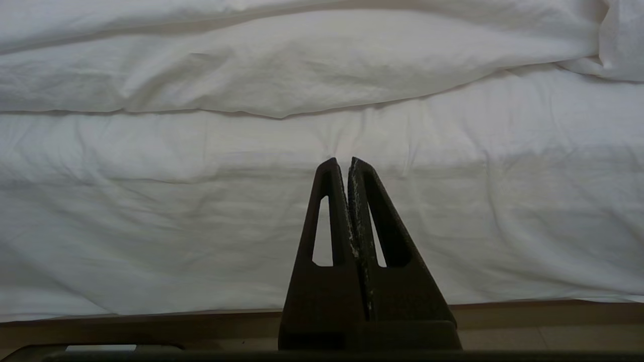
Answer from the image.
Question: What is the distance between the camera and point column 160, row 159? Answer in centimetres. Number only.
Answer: 31.2

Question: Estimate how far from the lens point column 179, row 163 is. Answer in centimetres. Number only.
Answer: 31.2

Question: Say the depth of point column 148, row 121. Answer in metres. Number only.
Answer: 0.318

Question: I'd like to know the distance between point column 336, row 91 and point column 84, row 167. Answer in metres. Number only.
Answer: 0.254

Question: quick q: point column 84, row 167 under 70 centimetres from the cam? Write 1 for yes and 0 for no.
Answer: 1

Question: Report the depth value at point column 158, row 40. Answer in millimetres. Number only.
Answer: 282

